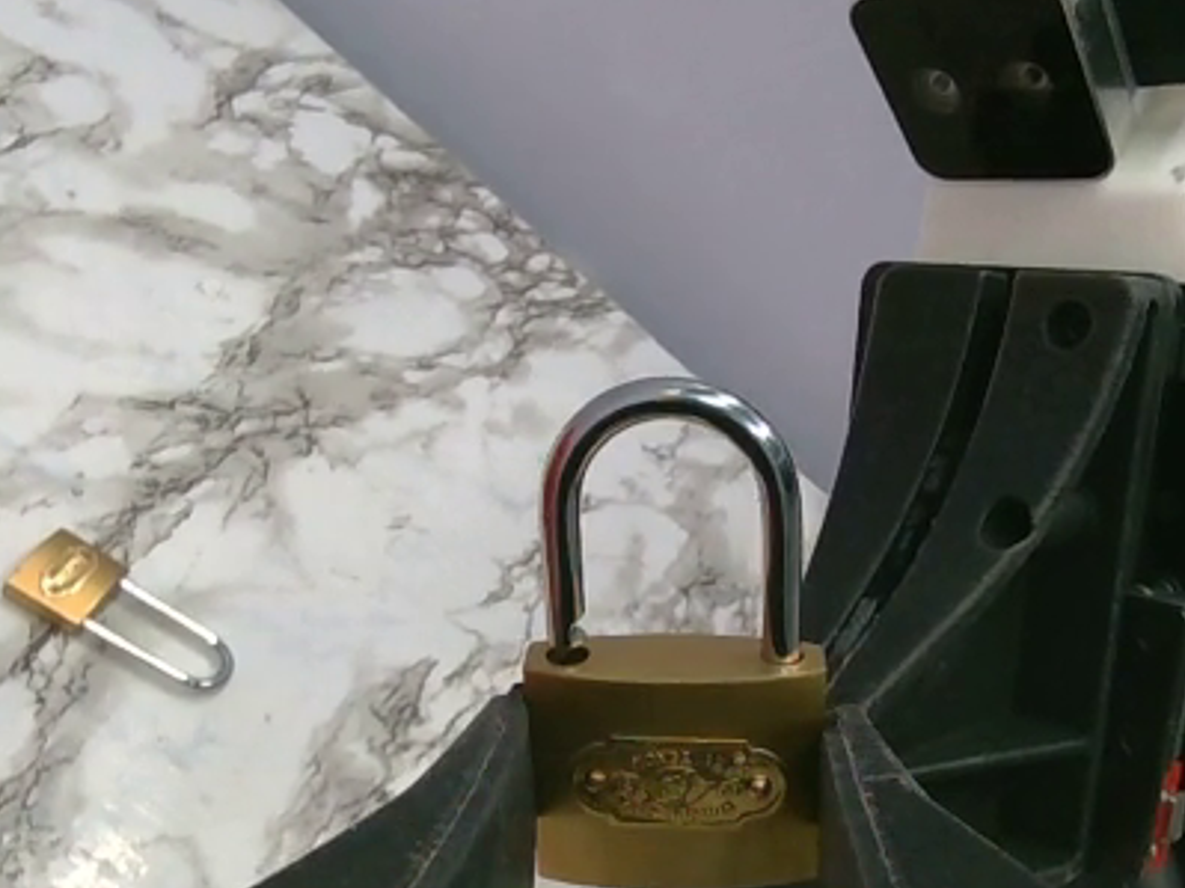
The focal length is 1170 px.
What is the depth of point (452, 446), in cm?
54.2
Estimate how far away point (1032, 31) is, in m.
0.183
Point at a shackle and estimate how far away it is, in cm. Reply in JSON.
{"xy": [645, 399], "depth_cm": 12.9}
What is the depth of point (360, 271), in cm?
57.1
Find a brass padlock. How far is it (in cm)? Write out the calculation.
Position in the image: (672, 740)
Opposite edges: (550, 637), (797, 637)
Apparent size = 797 - 550 = 247 px
Actual size ~ 2.9 cm
Depth = focal length * actual size / apparent size = 1170 * 2.9 / 247 = 13.7 cm
